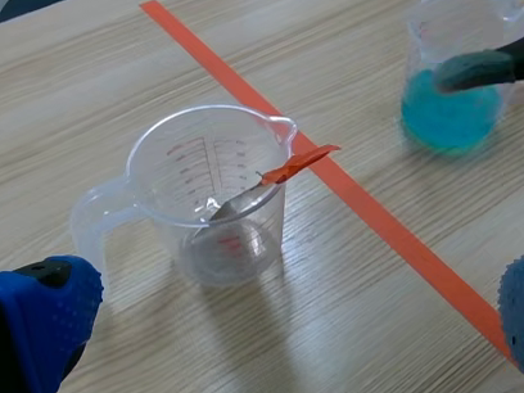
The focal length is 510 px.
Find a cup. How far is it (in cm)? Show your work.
Location: (203, 154)
Edges: (181, 270), (185, 110)
Span in the image = √((185 - 181)² + (270 - 110)²) = 160 px
Real span ≈ 10.0 cm
Distance from the camera = focal length · real span / span in the image = 510 · 10.0 / 160 = 31.9 cm
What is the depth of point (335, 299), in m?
0.33
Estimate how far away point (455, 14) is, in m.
0.41
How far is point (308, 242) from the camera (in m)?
0.35
